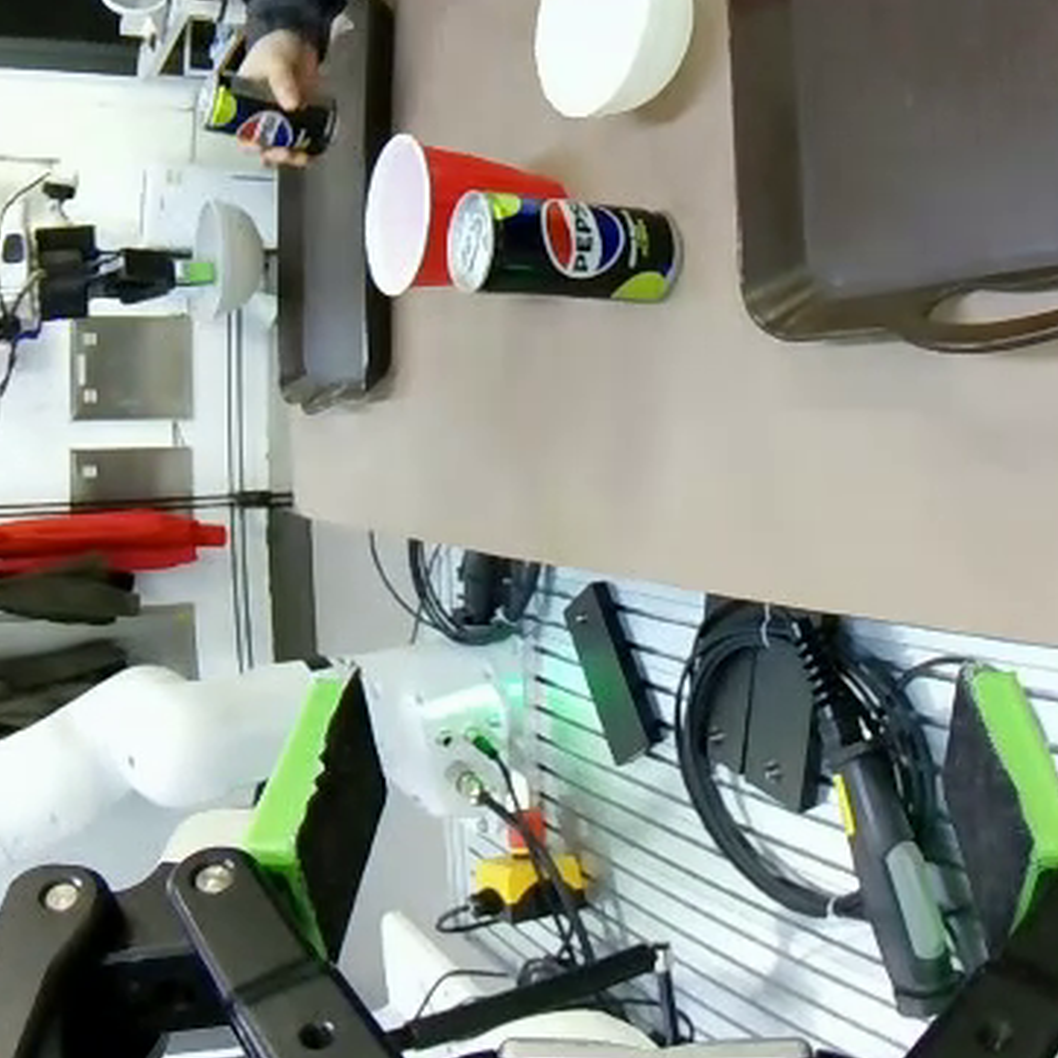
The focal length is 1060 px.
The can at pixel column 507, row 241 width? -> roughly 5 cm
Looking at this photo, what's the depth of the tray at pixel column 1039, row 45? -> roughly 37 cm
What is the depth value of the can at pixel column 507, row 241? -> roughly 51 cm
The can at pixel column 507, row 241 length? -> roughly 12 cm
Roughly how far is the tray at pixel column 1039, row 45 from the can at pixel column 507, row 241 in the actual scene? -> roughly 26 cm
